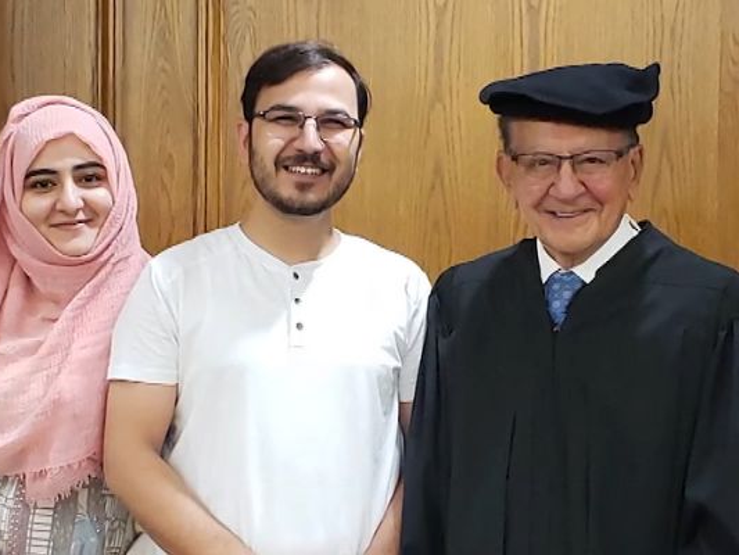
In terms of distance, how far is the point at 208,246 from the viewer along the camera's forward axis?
1.95 metres

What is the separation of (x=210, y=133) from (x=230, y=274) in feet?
2.70

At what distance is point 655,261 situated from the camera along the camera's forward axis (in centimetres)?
170

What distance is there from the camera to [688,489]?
5.20 ft

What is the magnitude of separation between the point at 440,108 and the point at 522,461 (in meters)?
1.12

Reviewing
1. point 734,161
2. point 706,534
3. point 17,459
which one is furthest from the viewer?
point 734,161

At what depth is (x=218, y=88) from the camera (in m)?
2.65

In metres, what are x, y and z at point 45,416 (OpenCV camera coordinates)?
(-0.55, 0.23, 1.91)

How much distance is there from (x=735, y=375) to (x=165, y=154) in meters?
1.50

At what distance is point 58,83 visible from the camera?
2.68 meters

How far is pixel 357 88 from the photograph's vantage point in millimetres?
1948

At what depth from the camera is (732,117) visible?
2.52 m

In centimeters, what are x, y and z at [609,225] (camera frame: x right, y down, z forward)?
(36, -8, 170)

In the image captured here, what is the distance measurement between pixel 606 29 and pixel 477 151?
15.3 inches

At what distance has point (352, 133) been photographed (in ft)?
6.29

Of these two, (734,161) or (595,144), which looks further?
(734,161)

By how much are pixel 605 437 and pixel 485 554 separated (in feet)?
0.83

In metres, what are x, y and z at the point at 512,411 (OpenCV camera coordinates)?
(0.21, 0.20, 1.71)

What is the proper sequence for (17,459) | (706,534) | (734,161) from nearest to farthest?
(706,534) < (17,459) < (734,161)

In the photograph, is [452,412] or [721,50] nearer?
[452,412]

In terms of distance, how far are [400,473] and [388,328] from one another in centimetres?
25

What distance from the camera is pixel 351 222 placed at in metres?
2.62
